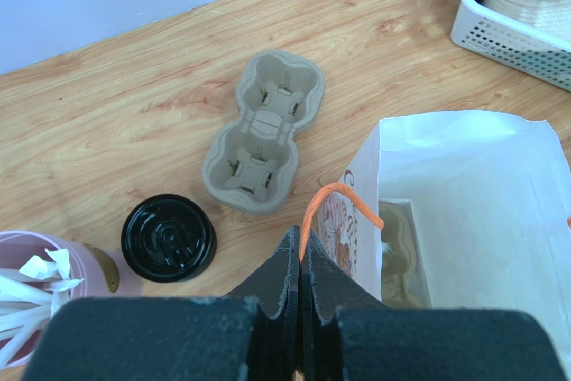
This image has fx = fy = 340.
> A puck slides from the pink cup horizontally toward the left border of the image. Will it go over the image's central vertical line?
no
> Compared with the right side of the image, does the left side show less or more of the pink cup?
more
